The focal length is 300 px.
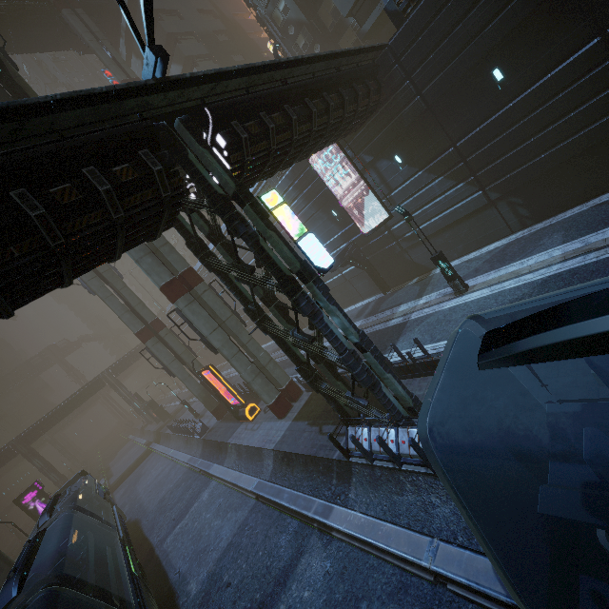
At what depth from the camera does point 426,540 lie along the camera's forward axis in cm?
750

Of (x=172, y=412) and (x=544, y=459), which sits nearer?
(x=544, y=459)

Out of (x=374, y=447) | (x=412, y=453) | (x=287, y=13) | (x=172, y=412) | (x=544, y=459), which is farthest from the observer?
(x=172, y=412)

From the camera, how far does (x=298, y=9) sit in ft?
85.3

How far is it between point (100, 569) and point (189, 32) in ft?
165

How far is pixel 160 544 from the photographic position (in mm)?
18156

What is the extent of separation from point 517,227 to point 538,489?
16.8 m

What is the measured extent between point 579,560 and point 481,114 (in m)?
17.3

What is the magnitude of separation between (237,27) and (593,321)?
56.4 m

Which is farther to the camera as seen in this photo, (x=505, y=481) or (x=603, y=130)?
(x=603, y=130)

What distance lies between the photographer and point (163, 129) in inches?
322

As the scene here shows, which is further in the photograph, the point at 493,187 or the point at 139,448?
the point at 139,448

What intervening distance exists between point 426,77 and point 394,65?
188 centimetres

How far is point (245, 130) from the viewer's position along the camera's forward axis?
9.41 metres

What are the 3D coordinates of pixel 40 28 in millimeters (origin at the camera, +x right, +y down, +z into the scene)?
(-27316, -28596, 31500)

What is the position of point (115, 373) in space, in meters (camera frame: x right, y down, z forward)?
(-32.35, 11.82, 52.16)

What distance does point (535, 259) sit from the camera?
13594 mm

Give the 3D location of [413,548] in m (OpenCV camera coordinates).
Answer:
(2.71, 6.06, 7.56)

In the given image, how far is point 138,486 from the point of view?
1233 inches

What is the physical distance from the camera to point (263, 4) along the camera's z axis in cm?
2688

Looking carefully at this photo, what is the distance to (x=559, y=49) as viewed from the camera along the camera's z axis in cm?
1235

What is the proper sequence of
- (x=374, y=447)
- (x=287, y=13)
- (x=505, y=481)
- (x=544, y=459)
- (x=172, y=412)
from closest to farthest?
(x=505, y=481) < (x=544, y=459) < (x=374, y=447) < (x=287, y=13) < (x=172, y=412)

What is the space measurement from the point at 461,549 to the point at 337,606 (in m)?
4.16
